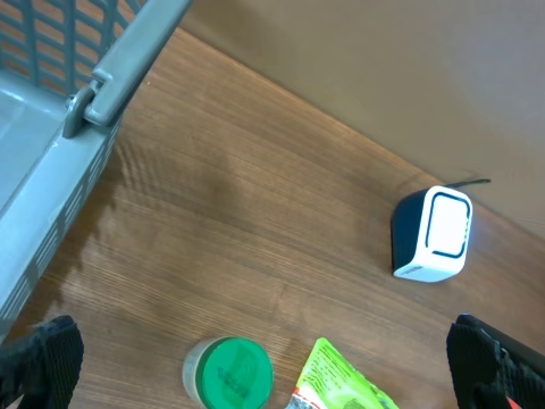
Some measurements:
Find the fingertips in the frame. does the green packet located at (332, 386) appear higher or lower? lower
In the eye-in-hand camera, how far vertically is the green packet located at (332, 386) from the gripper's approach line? down: 294 mm
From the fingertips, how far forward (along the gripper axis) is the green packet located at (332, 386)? 211 mm
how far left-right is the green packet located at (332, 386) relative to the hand right: 75 mm
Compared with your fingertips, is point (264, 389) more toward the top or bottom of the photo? bottom
